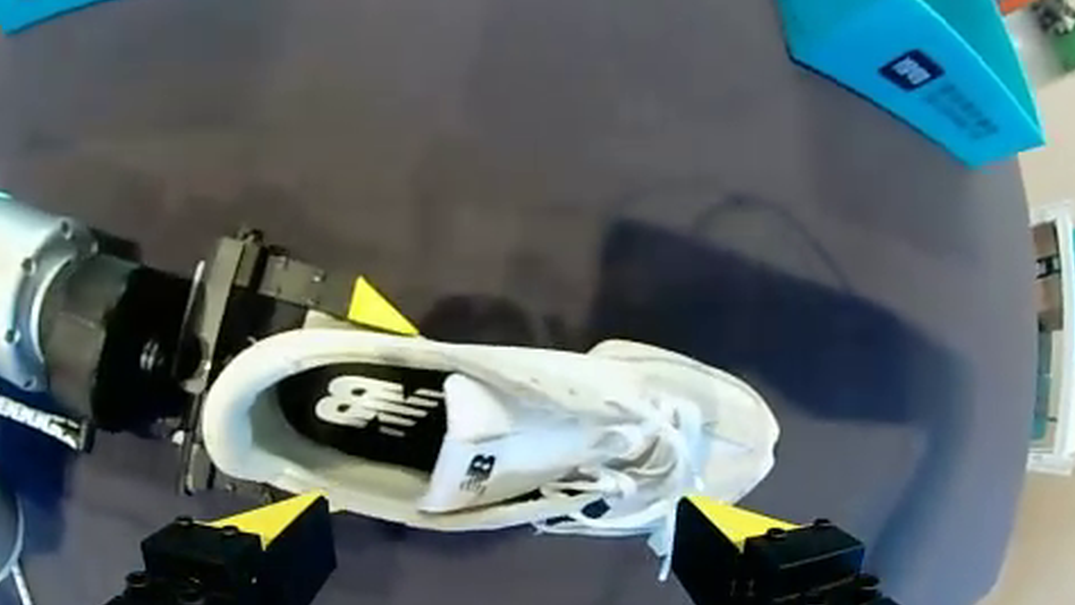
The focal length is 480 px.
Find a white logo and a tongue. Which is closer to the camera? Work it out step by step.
White logo: pixel (354, 399), depth ≈ 21.5 cm
Tongue: pixel (506, 449), depth ≈ 16.2 cm
Compare the depths: 16.2 < 21.5
Answer: tongue
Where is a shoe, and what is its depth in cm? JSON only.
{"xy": [425, 433], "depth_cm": 22.5}
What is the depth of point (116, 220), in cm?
23.2
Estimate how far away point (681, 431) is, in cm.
20.0
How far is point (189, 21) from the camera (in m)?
0.239
